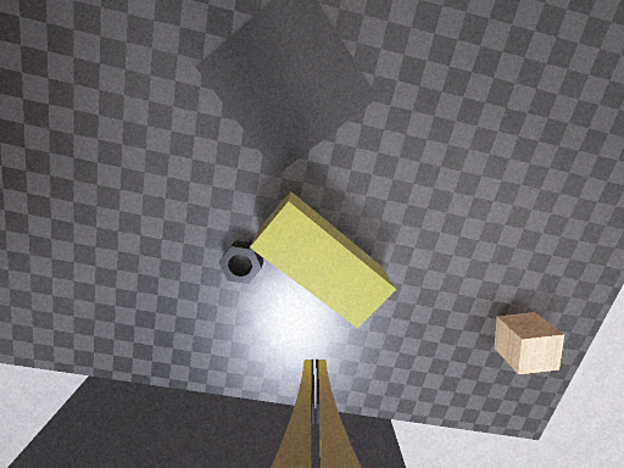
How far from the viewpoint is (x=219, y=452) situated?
0.609 m

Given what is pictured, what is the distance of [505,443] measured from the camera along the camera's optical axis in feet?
4.665

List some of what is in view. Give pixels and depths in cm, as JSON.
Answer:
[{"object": "tile", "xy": [288, 79], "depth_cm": 24.4}, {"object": "cube", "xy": [528, 343], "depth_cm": 28.1}, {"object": "nut", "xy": [237, 271], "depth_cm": 28.3}, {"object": "block", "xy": [322, 260], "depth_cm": 24.2}]

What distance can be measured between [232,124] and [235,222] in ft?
0.266

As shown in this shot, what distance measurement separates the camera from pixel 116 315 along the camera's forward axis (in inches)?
11.84

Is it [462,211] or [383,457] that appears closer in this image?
[462,211]

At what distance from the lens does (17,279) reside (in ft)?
0.942

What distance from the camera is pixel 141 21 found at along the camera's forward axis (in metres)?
0.232

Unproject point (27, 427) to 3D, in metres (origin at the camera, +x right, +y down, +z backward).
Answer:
(-1.173, 0.796, -1.306)

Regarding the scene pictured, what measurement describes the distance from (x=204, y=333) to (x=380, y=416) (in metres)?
0.212

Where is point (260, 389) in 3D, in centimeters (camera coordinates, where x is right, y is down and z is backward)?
(-5.4, 16.3, -33.2)

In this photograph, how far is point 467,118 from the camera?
10.21 inches

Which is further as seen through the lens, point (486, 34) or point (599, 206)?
point (599, 206)

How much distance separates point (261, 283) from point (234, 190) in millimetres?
89

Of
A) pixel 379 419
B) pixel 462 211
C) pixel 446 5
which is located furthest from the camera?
pixel 379 419

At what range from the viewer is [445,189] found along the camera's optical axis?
27.6 cm

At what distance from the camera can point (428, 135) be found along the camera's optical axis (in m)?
0.262

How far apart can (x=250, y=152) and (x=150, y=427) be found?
63.9 cm
